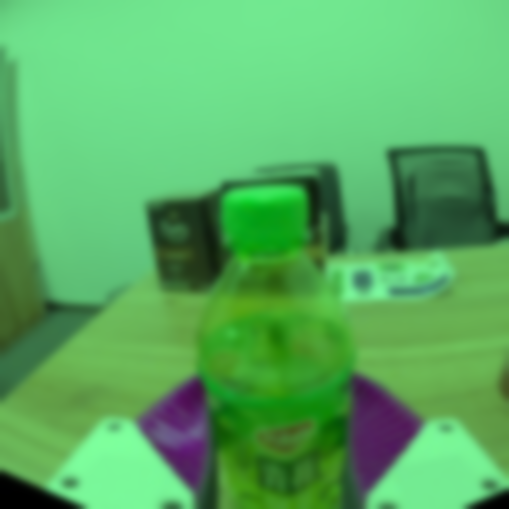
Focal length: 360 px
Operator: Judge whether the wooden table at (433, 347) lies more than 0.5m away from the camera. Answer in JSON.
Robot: {"value": false}
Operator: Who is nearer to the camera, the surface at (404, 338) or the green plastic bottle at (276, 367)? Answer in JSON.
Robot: {"value": "green plastic bottle at (276, 367)"}
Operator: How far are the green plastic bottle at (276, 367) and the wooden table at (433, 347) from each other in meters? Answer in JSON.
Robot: {"value_m": 0.31}
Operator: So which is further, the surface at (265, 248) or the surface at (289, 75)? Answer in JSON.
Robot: {"value": "surface at (289, 75)"}
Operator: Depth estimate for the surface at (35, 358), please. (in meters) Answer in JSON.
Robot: {"value_m": 1.79}
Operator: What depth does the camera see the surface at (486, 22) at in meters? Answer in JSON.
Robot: {"value_m": 1.21}
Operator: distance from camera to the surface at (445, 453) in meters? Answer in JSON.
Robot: {"value_m": 0.07}
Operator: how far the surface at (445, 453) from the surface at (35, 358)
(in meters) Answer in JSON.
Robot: {"value_m": 2.28}
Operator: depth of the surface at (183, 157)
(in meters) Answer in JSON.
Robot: {"value_m": 1.75}
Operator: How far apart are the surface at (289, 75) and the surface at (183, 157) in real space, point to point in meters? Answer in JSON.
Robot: {"value_m": 0.67}
